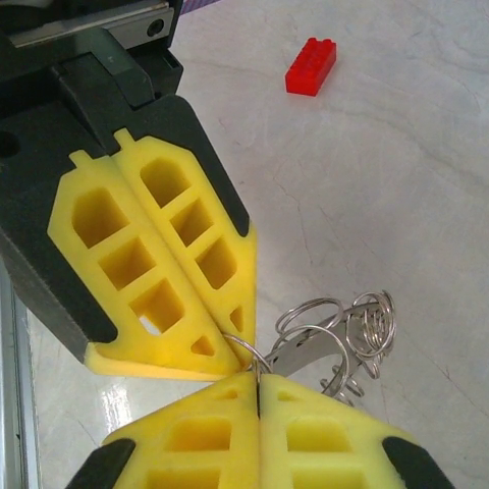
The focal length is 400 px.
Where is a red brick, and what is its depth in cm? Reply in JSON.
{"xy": [311, 65], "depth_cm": 39.3}
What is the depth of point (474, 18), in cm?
42.4
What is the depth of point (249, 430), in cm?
6.6
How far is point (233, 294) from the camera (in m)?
0.101
